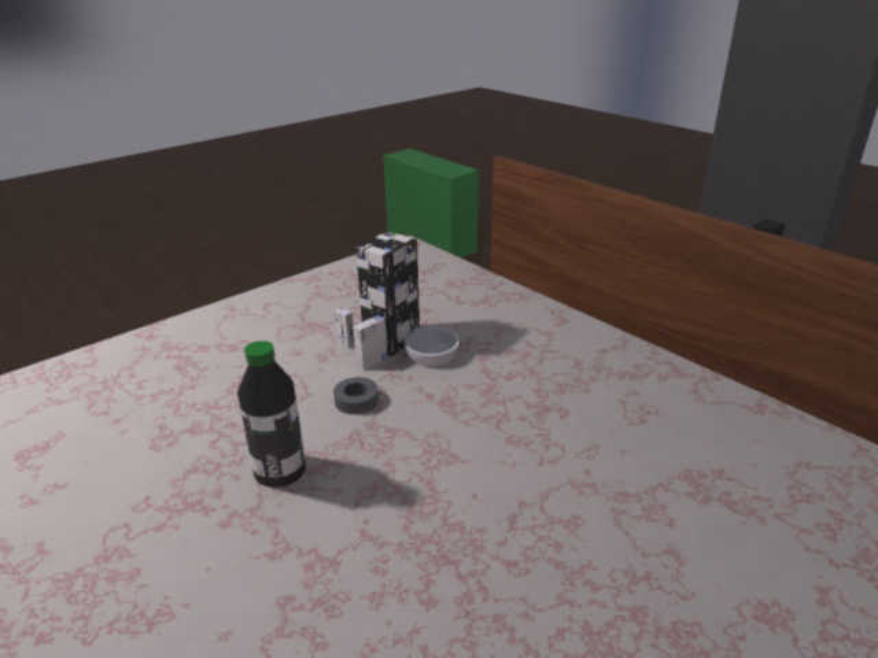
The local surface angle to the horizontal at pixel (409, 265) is 90°.
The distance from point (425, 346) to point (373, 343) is 90mm.
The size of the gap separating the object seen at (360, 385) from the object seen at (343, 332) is 104mm.
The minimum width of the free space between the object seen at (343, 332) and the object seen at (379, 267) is 13mm.
